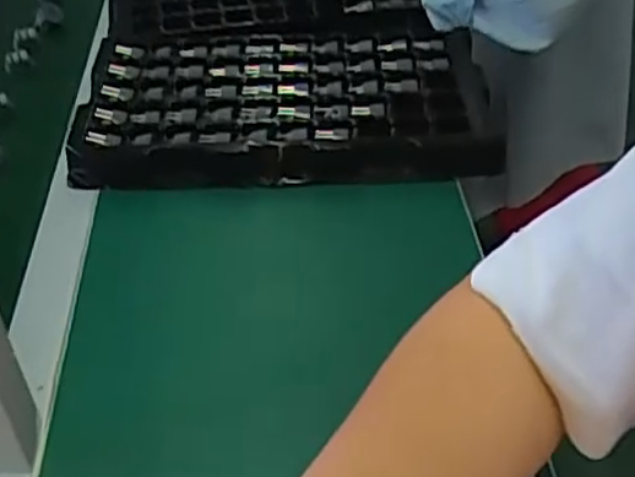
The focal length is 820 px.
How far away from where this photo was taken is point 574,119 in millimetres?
972

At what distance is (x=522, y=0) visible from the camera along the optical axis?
76.3 centimetres

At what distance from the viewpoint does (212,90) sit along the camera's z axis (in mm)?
749

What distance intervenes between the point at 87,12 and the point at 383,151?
46.0 cm

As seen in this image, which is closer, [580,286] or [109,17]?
[580,286]

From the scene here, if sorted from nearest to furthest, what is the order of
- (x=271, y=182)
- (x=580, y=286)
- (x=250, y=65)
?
(x=580, y=286) → (x=271, y=182) → (x=250, y=65)

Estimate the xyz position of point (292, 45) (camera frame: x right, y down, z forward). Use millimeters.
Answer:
(-25, -190, 803)

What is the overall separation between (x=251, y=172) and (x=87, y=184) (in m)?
0.139

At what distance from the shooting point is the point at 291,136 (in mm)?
677

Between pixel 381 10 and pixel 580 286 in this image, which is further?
pixel 381 10

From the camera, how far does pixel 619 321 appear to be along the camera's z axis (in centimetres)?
32.8

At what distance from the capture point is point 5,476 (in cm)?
46.7

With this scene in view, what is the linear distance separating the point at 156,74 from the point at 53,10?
0.240m

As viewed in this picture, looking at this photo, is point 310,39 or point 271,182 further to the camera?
point 310,39

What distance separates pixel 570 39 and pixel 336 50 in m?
0.239

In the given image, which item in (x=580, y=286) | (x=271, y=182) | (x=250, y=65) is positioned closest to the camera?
(x=580, y=286)

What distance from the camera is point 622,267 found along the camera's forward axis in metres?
0.327

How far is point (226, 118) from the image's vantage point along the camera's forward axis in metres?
0.702

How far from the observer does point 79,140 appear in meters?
0.682

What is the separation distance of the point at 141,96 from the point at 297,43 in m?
0.168

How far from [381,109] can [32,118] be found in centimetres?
36.3

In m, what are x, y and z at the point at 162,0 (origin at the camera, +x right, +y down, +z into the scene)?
(-0.170, -0.260, 0.886)

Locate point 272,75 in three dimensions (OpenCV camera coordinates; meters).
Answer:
(-0.042, -0.152, 0.760)
